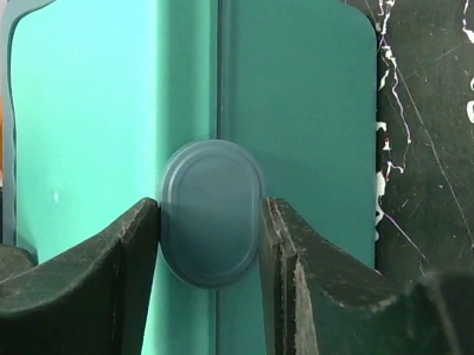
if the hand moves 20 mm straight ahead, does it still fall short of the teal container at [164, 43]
Yes.

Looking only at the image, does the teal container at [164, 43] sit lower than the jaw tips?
No.

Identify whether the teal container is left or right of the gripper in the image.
Left.

